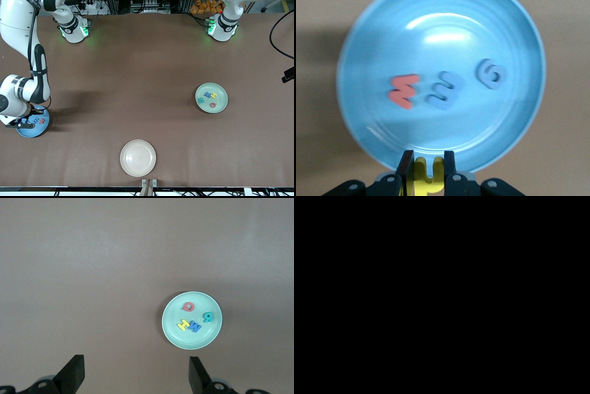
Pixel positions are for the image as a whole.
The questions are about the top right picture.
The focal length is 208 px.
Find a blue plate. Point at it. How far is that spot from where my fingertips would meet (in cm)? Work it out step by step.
Where the fingertips would meet: at (428, 160), depth ~ 16.4 cm
Blue plate: at (377, 20), depth ~ 17.0 cm
Ahead = object depth - fingertip depth = 17.0 - 16.4 = 0.6 cm
Right of the fingertips ~ -4.3 cm
Down from the fingertips ~ -11.4 cm
Total distance = sqrt(ahead**2 + right**2 + down**2) = sqrt(0.6**2 + (-4.3)**2 + (-11.4)**2) = 12.2 cm
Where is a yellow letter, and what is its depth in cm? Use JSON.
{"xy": [426, 186], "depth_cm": 14.3}
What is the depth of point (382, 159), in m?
0.198
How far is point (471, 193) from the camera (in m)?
0.109
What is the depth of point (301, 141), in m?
0.199
